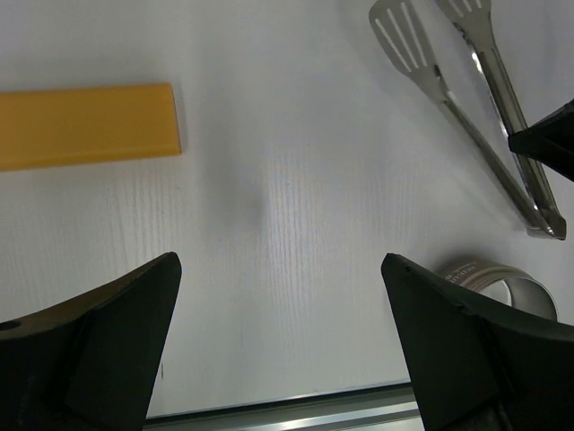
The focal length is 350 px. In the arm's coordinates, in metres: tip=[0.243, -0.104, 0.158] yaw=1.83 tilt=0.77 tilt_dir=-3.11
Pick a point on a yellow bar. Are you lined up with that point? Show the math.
Yellow bar: pixel (58, 127)
Spot straight below the gripper: (248, 221)
Error right in the picture ≈ -0.130 m
Error up in the picture ≈ 0.069 m
Picture right, in the arm's axes = (cos(yaw), sin(yaw)) = (cos(1.83), sin(1.83)) = (-0.256, 0.967)
Picture up, in the arm's axes = (-sin(yaw), cos(yaw)) = (-0.967, -0.256)
Move = error right · picture right + error up · picture up = -0.130 · (-0.256, 0.967) + 0.069 · (-0.967, -0.256) = (-0.033, -0.143) m
New position = tip + move = (0.243, -0.104) + (-0.033, -0.143) = (0.210, -0.247) m
Length of the move = √((-0.033)² + (-0.143)²) = 0.147 m
Lined up (within 0.02 m)? 0.147 ≥ 0.02, so no
